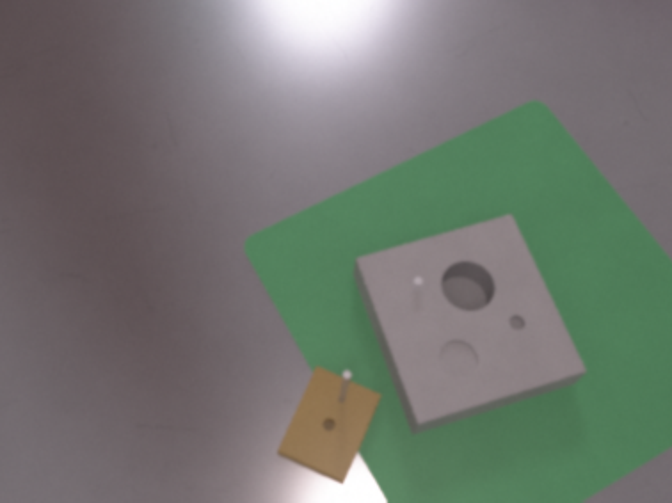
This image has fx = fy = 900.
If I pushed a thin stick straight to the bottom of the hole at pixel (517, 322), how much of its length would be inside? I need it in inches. 0.2 inches
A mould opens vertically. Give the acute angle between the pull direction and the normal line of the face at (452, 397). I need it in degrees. 0°
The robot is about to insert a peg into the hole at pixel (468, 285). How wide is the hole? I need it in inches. 1.5 inches
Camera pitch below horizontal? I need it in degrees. 65°
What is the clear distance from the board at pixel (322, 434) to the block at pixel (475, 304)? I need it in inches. 0.5 inches
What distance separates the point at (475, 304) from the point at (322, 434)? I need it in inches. 5.8 inches
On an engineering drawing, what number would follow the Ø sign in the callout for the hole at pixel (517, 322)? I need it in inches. 0.4 inches
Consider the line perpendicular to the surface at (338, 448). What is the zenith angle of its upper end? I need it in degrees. 0°
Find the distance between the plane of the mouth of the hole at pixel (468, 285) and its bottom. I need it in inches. 1.1 inches
